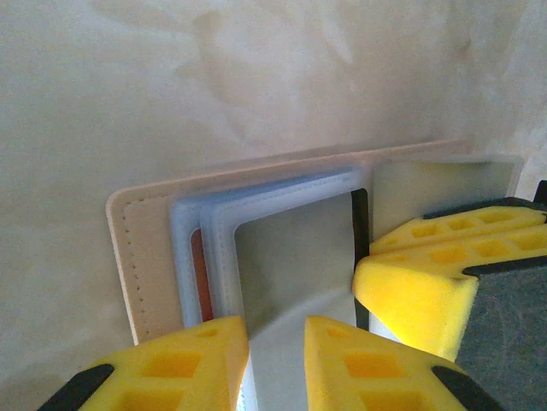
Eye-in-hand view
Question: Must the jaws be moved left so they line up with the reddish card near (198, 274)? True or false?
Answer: true

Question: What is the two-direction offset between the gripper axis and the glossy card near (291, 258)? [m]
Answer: right: 0.006 m and up: 0.013 m

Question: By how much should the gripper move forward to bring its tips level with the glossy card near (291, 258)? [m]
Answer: 0.016 m

